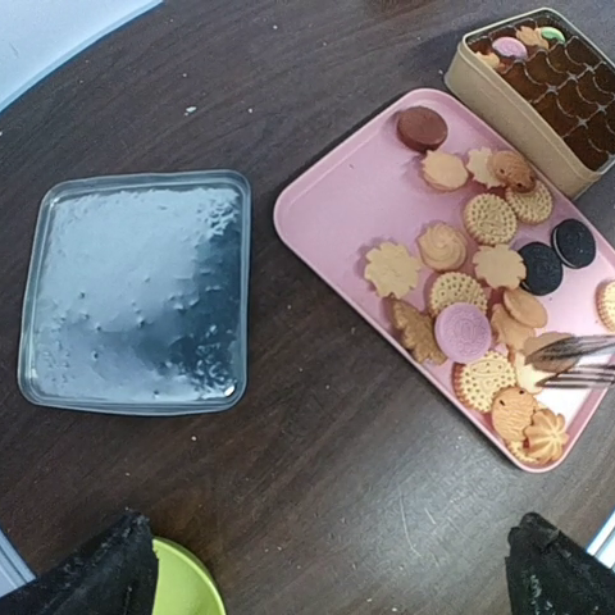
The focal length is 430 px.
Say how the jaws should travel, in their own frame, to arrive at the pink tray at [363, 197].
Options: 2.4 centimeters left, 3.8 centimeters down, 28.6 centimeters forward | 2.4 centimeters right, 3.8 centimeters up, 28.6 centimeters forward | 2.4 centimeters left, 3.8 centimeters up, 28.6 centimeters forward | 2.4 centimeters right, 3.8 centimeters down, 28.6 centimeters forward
2.4 centimeters right, 3.8 centimeters up, 28.6 centimeters forward

